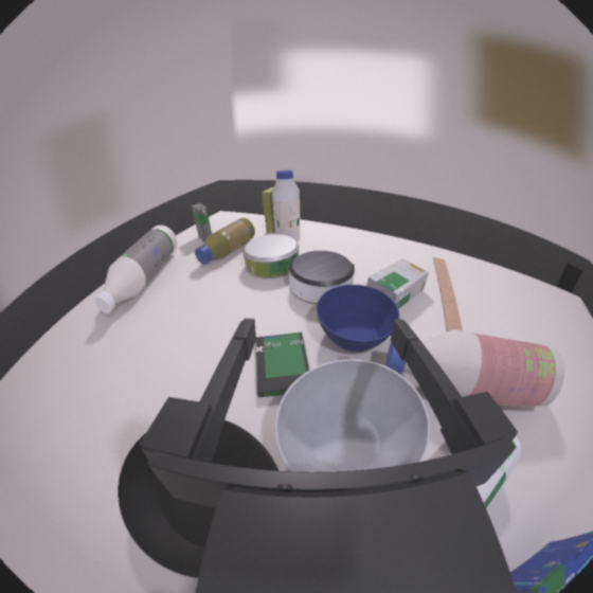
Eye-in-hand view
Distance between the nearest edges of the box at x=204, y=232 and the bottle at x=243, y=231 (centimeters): 4.2
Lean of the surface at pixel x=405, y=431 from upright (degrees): 32
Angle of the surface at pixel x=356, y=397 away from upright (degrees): 38
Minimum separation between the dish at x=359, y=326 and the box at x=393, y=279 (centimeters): 1.8
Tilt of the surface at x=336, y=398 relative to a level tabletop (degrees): 51
